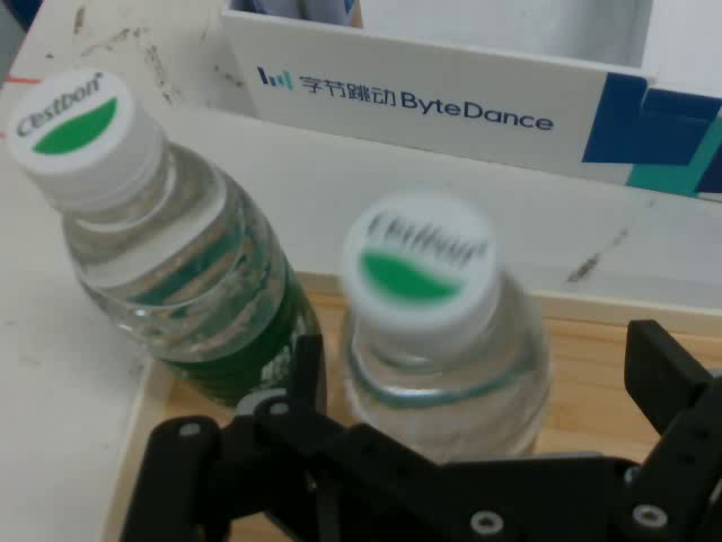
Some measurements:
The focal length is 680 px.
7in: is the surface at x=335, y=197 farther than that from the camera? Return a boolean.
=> true
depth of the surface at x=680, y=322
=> About 12.0in from the camera.
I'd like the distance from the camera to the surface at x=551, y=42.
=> Maybe 15.4in.
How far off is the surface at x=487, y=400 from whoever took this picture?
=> It's roughly 6.6in from the lens.
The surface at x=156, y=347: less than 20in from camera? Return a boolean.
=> true
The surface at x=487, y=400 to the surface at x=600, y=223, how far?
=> About 8.2in apart.
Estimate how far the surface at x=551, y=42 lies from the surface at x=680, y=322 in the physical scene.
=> Estimated: 7.1in.
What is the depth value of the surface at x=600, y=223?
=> Approximately 13.6in.
